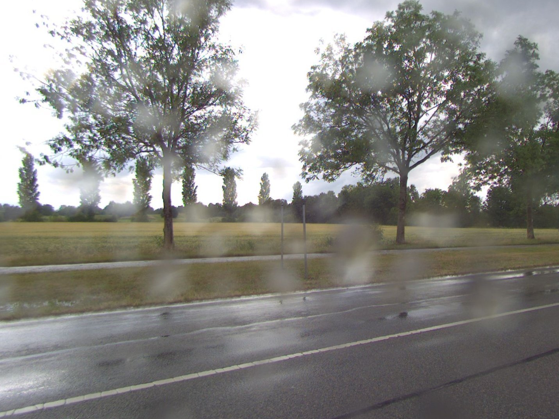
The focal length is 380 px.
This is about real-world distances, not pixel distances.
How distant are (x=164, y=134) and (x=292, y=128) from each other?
915 centimetres

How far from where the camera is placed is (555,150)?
2373cm

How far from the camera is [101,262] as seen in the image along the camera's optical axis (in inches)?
508

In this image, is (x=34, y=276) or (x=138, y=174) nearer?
(x=34, y=276)

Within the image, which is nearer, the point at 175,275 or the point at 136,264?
the point at 175,275

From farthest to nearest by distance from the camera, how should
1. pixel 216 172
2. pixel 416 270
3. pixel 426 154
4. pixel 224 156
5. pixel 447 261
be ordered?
1. pixel 426 154
2. pixel 224 156
3. pixel 216 172
4. pixel 447 261
5. pixel 416 270

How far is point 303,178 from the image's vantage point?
66.1 ft

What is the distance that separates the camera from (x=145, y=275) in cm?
1012

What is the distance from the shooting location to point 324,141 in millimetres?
17714

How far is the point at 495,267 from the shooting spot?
11803 millimetres

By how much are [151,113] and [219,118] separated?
2311 millimetres

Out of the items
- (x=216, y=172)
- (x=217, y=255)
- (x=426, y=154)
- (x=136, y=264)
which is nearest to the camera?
(x=136, y=264)

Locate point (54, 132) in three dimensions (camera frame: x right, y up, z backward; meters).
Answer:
(-7.65, 2.52, -13.47)

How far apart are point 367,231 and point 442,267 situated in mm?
11632

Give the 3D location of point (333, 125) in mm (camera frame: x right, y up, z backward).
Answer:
(2546, 3777, -17929)

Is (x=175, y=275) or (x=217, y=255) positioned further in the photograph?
(x=217, y=255)

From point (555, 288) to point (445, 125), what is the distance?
15.1m

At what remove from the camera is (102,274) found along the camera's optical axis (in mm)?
10101

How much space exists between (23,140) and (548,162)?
2798 cm

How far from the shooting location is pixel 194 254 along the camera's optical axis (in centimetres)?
1605

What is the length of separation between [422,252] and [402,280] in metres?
7.12

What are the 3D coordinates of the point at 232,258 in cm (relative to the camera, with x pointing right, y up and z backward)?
(-160, -162, -1337)

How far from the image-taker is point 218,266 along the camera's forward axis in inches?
451
